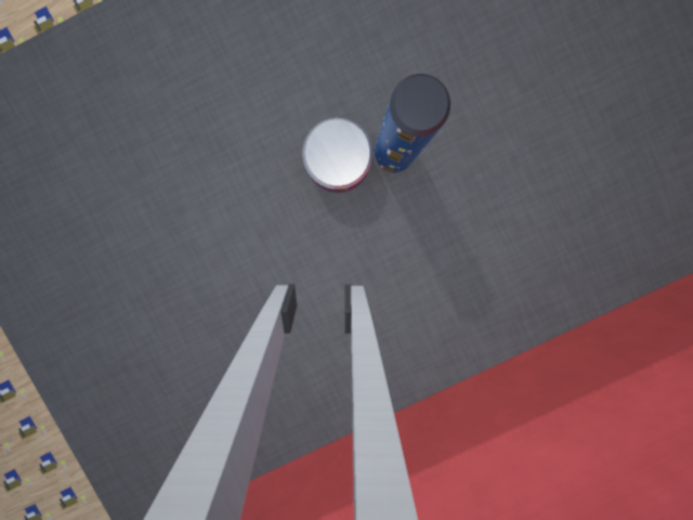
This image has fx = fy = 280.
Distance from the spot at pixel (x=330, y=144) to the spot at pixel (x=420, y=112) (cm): 13
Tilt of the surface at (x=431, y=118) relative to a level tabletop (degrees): 0
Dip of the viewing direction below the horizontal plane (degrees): 87
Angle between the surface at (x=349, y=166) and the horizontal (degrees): 0
